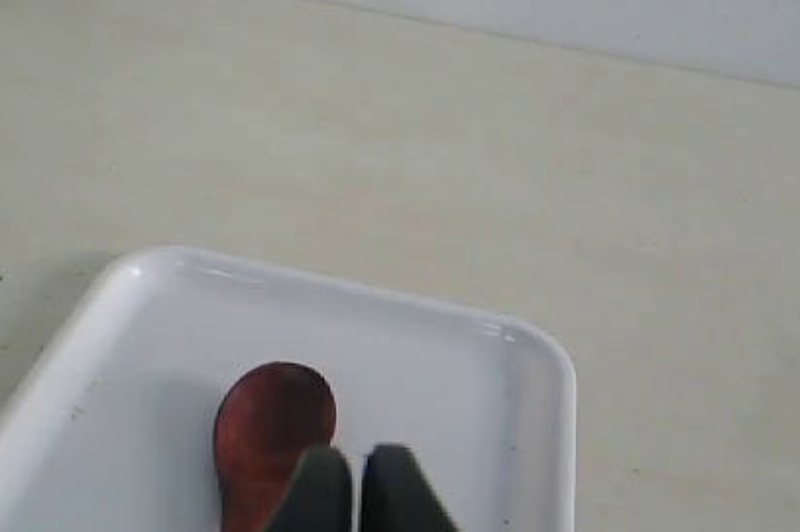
the tray at [136, 476] approach depth from fingertips (mm) ... 194
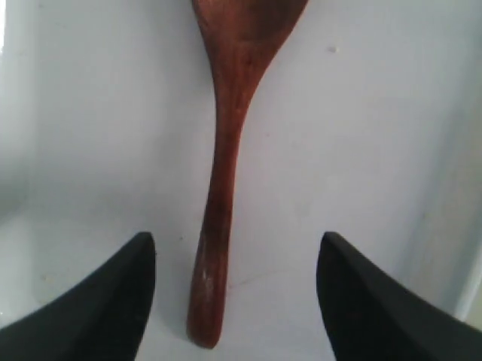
the wooden spoon at [226, 173] approach depth from fingertips (mm) ... 25
